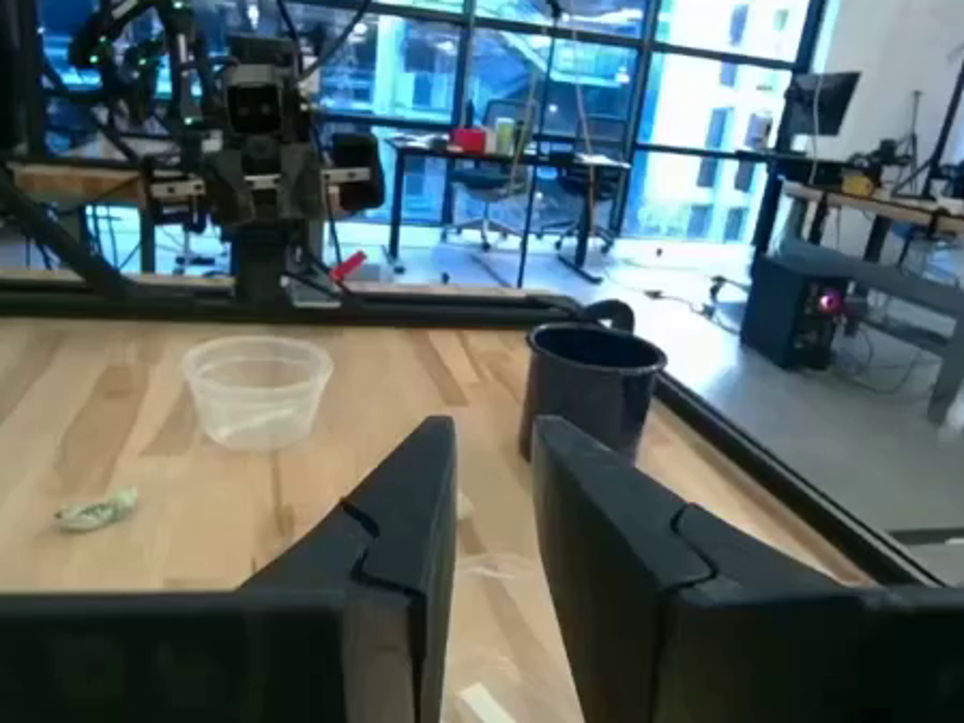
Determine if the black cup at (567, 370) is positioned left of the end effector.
nope
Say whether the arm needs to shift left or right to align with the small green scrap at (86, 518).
left
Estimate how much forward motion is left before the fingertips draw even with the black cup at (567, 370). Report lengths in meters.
roughly 0.335 m
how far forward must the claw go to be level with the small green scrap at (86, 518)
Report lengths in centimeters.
roughly 23.6 cm
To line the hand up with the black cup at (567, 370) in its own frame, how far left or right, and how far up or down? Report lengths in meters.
right by 0.072 m / down by 0.130 m
